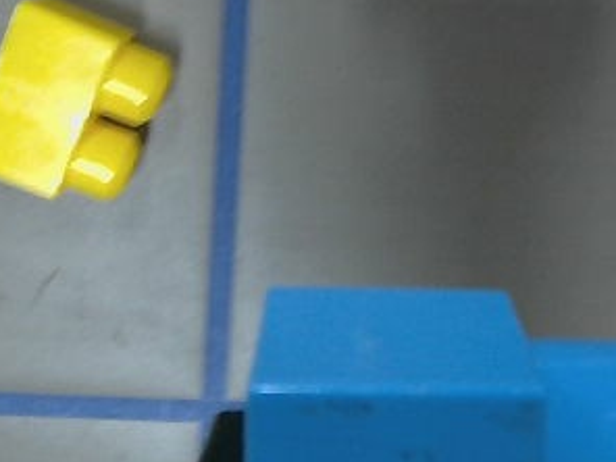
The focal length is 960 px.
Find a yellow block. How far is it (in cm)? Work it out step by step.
Pixel: (71, 94)
Endpoints: (35, 192), (103, 19)
Apparent span = sqrt((103 - 35)^2 + (192 - 19)^2) = 186 px
Real span: about 6.7 cm
Depth = focal length * real span / apparent span = 960 * 6.7 / 186 = 34.6 cm
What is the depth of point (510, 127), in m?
0.39
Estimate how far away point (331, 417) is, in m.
0.11
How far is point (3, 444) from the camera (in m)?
0.40
